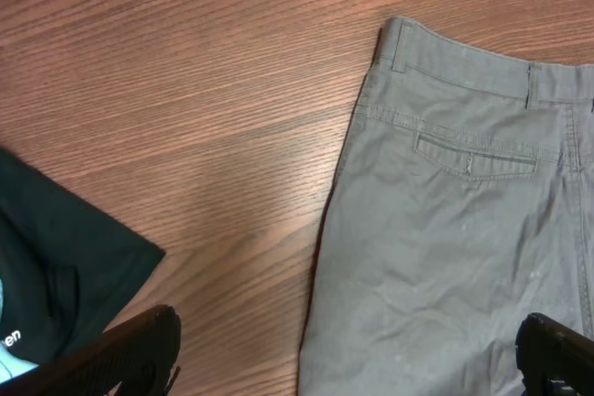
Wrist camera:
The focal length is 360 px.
Query: Any idea how wide the welt pocket at [480, 164] is?
Result: 3.3cm
Query: Work out how far the cloth at [515, 208] is from the camera's viewpoint.
Result: 37.2cm
Query: Compute the depth of the welt pocket at [480, 164] in camera coordinates.
Result: 36.7cm
Query: Depth estimate for the waistband at [419, 50], please.
Result: 35.8cm
